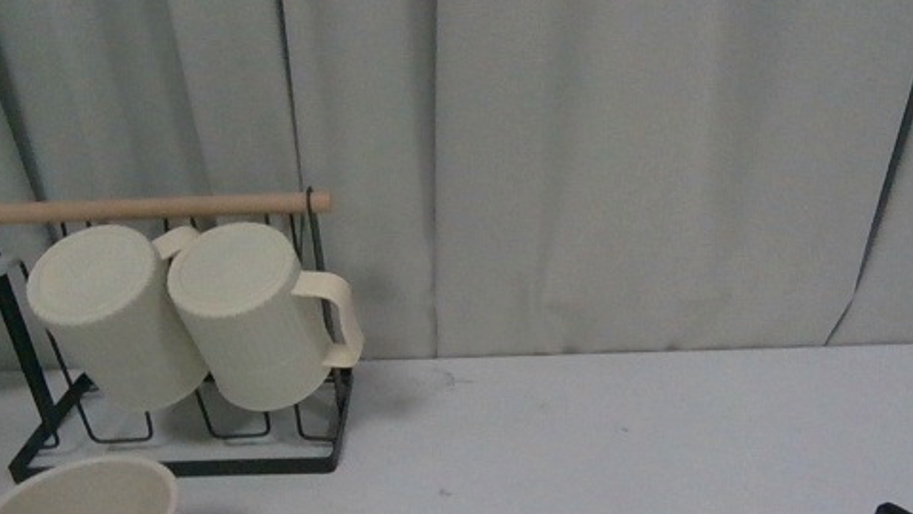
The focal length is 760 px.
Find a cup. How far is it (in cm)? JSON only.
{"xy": [99, 296], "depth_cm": 42.7}
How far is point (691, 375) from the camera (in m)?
0.632
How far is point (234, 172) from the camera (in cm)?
53.3
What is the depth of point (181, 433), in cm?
56.2
